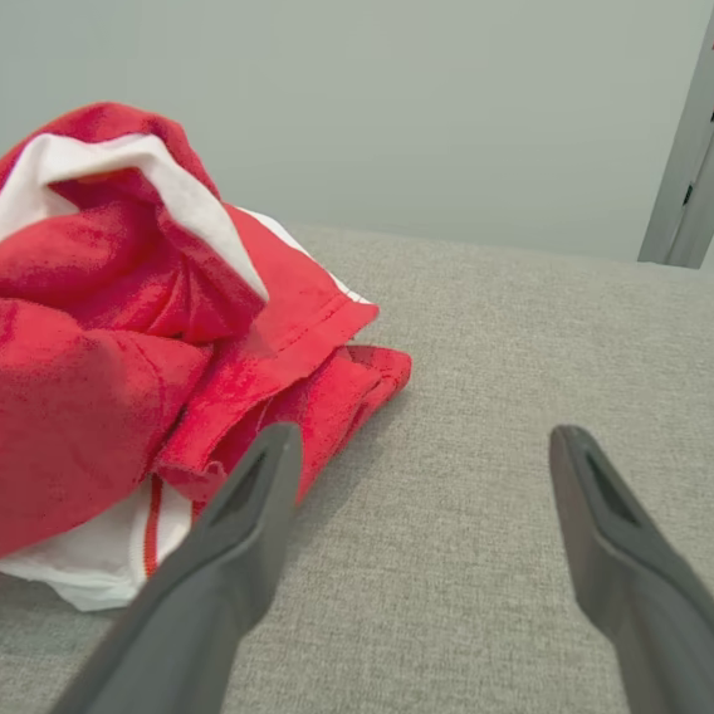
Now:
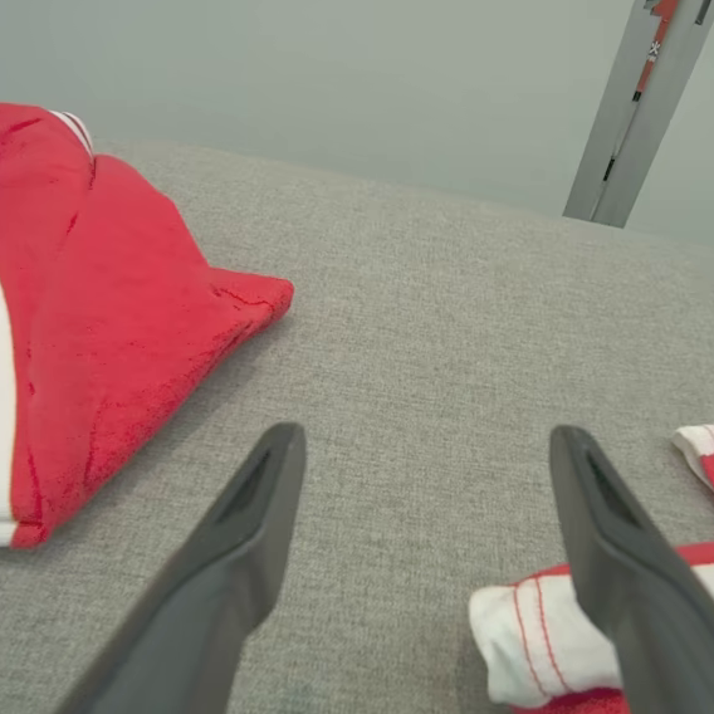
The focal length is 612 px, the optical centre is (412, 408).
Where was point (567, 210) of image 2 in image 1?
[642, 253]
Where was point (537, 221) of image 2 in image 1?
[624, 274]
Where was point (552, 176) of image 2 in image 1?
[627, 214]
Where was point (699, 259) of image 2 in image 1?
out of view
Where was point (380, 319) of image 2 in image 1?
[491, 389]
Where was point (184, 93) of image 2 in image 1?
[272, 165]
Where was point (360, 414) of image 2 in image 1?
[484, 483]
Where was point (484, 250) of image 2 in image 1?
[579, 310]
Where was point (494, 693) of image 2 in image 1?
out of view
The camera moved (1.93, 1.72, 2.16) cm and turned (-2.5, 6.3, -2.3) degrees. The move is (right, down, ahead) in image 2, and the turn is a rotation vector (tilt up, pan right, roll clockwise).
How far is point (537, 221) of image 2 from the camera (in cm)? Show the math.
Match in image 1: (624, 274)
Lens distortion: small
With the camera's turn undone = (624, 274) rotated by (2.5, -6.3, 2.3) degrees = (558, 258)
Disparity in y = 258 - 221 = 37 px
Pixels from centre = 258 - 408 = -150 px
Depth = (focal length * move down - pixels from centre * move ahead) / disparity = (612 * 1.72 - (-150) * 2.16) / 37 = (1052.64 - (-324)) / 37 = 1376.64 / 37 = 37.2 cm
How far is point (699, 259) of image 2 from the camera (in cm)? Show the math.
Match in image 1: out of view, so can't triangulate
Estimated depth: about 38.3 cm
